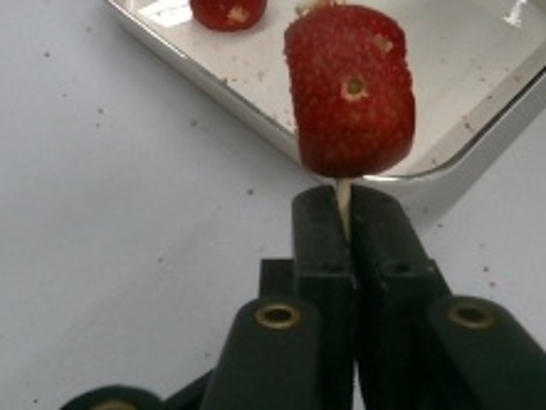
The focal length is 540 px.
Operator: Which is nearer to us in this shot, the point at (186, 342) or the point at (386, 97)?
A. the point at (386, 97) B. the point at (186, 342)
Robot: A
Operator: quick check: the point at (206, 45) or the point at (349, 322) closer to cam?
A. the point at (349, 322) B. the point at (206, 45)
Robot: A
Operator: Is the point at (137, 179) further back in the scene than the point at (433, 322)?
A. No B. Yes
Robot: B
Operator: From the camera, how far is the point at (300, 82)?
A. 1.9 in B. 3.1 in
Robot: B
